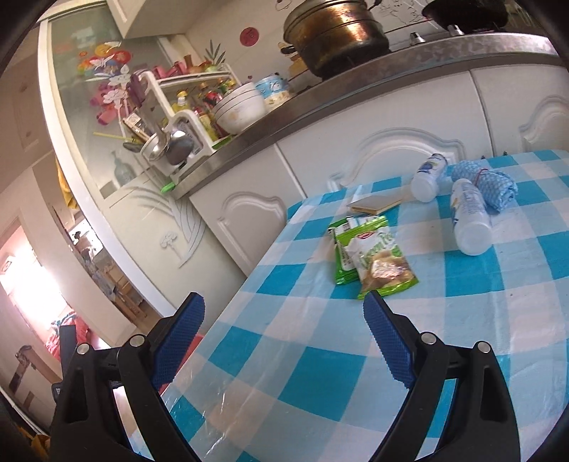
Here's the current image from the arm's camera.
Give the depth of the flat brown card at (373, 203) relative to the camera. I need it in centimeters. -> ~28.9 cm.
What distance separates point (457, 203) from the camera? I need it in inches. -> ~6.3 in.
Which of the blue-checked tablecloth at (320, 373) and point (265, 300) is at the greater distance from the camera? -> Point (265, 300).
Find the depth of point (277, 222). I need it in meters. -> ~0.568 m.
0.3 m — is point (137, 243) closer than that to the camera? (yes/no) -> No.
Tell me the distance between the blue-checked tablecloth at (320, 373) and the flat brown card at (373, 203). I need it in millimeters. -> ~231 mm.
